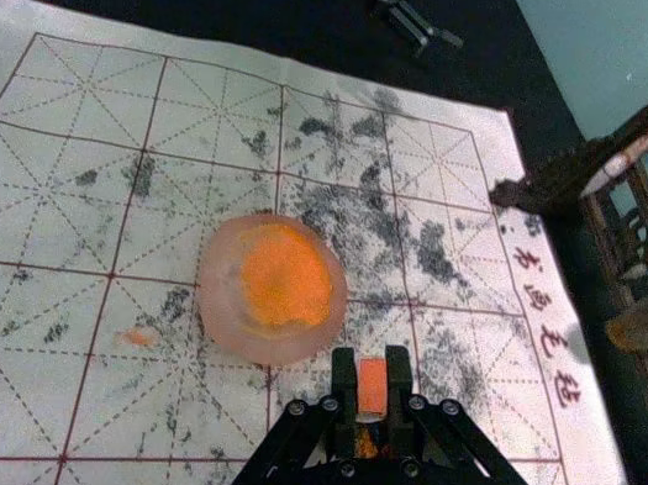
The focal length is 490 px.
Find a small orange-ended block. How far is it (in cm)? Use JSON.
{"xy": [372, 378], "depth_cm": 15.4}
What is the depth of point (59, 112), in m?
0.341
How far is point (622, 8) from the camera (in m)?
0.533
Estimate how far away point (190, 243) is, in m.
0.318
